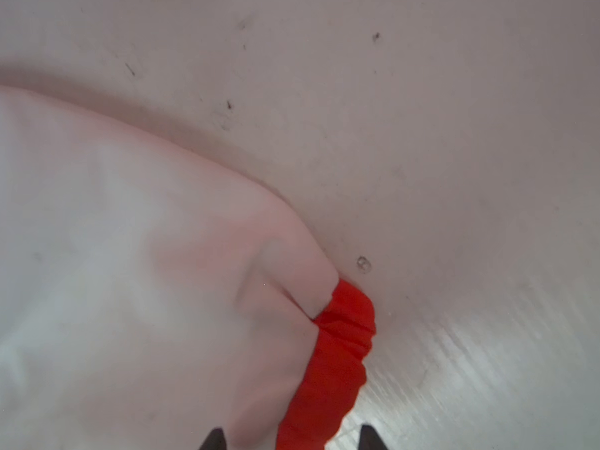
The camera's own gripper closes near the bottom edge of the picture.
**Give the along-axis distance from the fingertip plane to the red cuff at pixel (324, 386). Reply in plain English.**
Moving straight along its axis, the tool tip reaches the level of the red cuff at pixel (324, 386) after 0.022 m.

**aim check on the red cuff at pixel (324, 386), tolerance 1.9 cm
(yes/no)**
Yes

